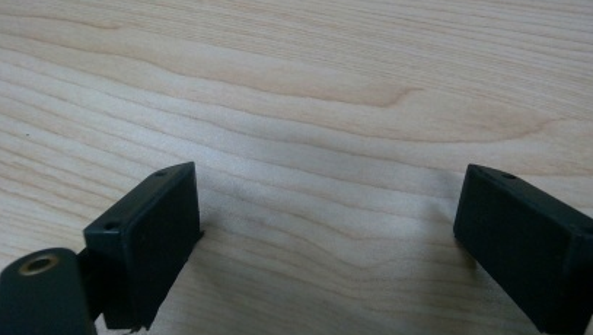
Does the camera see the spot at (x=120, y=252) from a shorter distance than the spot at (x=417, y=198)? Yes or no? Yes
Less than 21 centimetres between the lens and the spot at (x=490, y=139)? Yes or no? Yes
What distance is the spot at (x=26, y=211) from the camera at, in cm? 10.4
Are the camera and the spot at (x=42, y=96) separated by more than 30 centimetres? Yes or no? No
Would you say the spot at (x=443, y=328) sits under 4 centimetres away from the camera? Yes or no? No
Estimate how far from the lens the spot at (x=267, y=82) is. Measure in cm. 12.9
